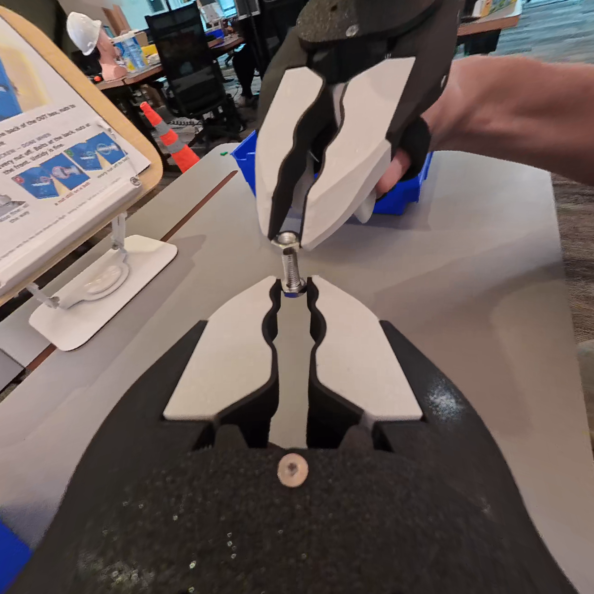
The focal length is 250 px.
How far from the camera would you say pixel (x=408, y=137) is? It's 123 millimetres away.
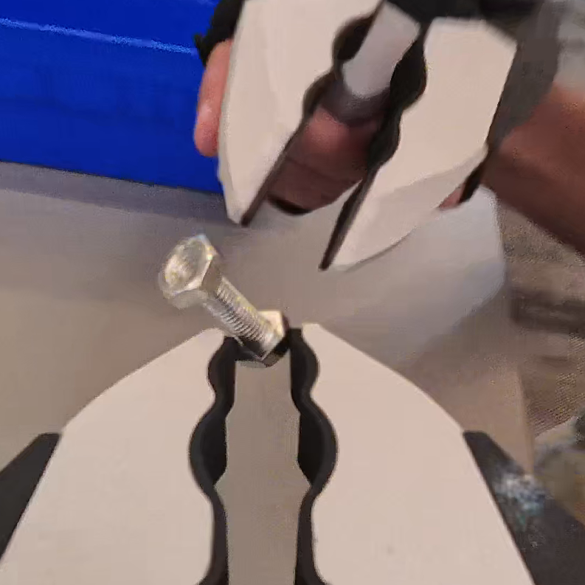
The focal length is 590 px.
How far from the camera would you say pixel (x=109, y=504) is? It's 77 millimetres away.
